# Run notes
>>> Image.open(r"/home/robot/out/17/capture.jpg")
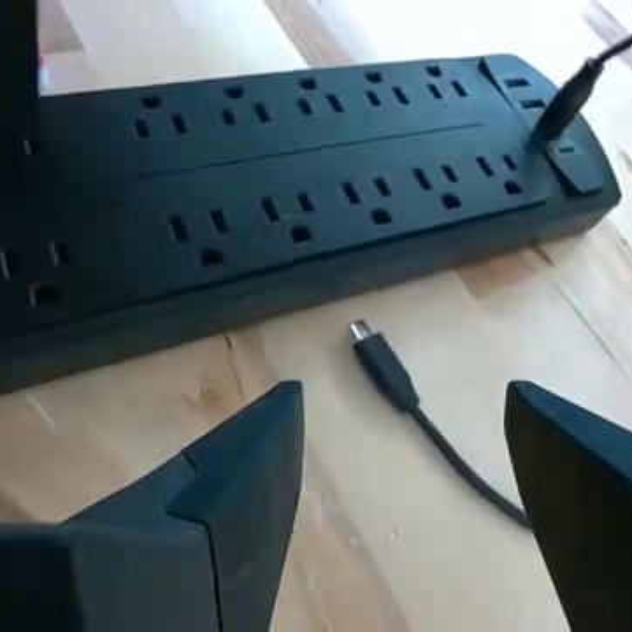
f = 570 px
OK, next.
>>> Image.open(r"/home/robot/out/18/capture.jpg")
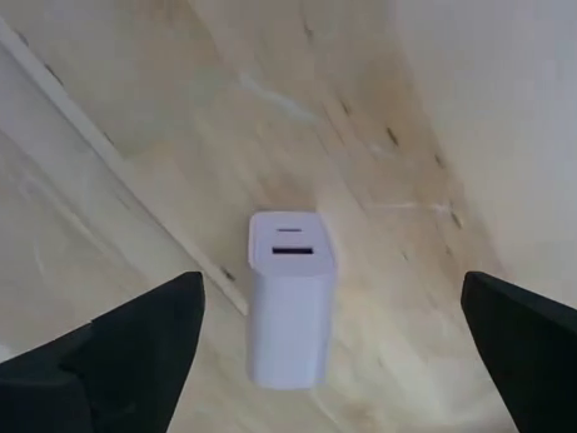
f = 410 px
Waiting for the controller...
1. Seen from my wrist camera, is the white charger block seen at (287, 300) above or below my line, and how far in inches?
About 0.3in down.
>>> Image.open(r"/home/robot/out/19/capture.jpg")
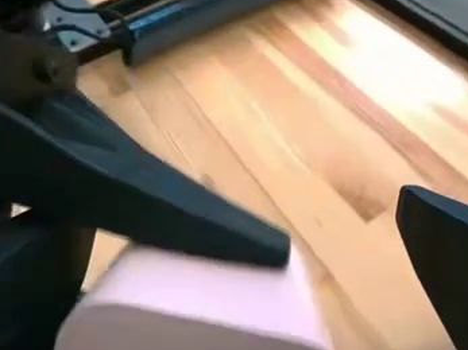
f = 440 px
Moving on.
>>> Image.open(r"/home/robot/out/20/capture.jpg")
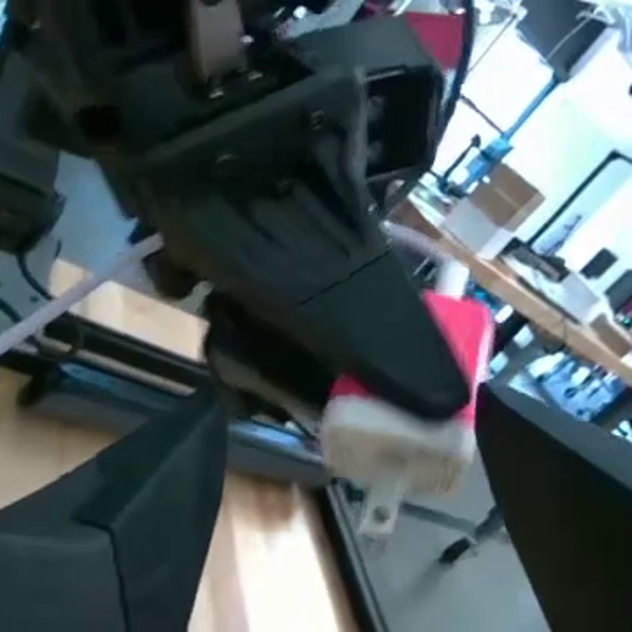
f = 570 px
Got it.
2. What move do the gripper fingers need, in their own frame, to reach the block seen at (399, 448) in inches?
0.2in right, 0.5in down and 0.2in forward in the gripper frame.
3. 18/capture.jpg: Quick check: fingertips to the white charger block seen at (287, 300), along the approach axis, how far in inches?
The white charger block seen at (287, 300) is 0.4in ahead.
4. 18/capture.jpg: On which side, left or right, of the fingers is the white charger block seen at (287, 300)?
Confirmed: left.
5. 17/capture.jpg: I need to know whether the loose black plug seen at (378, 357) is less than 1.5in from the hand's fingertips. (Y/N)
N
